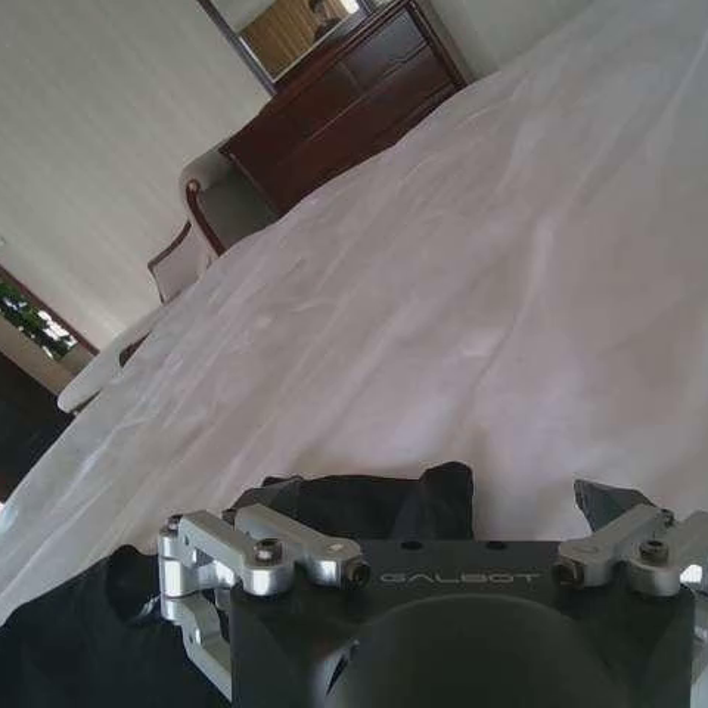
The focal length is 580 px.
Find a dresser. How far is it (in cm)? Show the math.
Pixel: (354, 96)
Endpoints: (248, 177), (443, 29)
Apparent size = √((443 - 248)² + (177 - 29)²) = 245 px
Physical size ≈ 116.1 cm
Distance from the camera = focal length · physical size / apparent size = 580 · 116.1 / 245 = 274.8 cm
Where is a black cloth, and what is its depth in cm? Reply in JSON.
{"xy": [89, 642], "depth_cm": 36.7}
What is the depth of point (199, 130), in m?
3.258
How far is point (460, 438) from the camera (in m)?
0.317
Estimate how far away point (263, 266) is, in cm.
101.5
